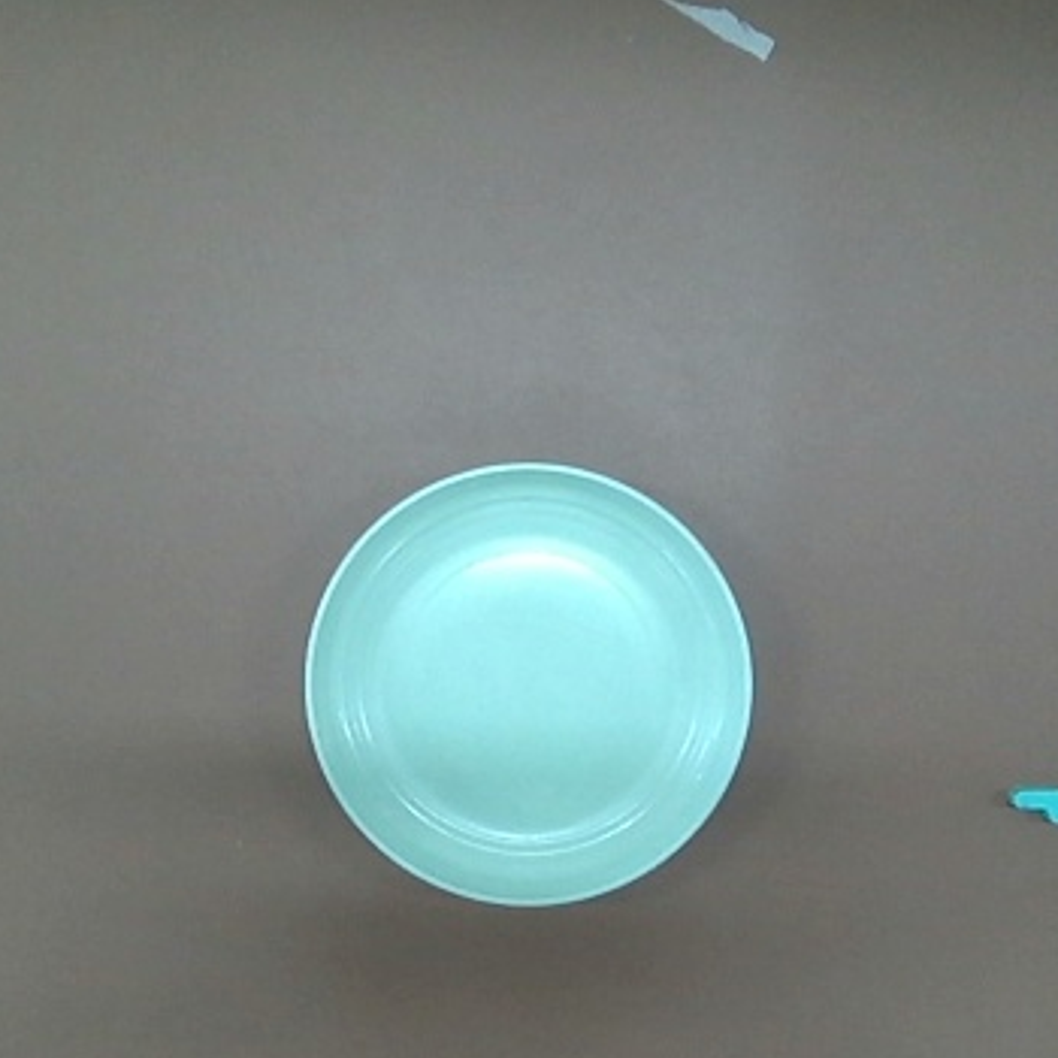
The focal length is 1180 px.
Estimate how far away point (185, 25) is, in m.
0.515
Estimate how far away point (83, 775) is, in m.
0.552
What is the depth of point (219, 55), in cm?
51.6
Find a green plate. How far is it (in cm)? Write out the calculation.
Position in the image: (530, 545)
Edge pixels: (303, 684), (751, 684)
Span in pixels = 751 − 303 = 448 px
Actual span ≈ 19.8 cm
Distance = focal length × actual span ÷ span in pixels = 1180 × 19.8 ÷ 448 = 52.2 cm
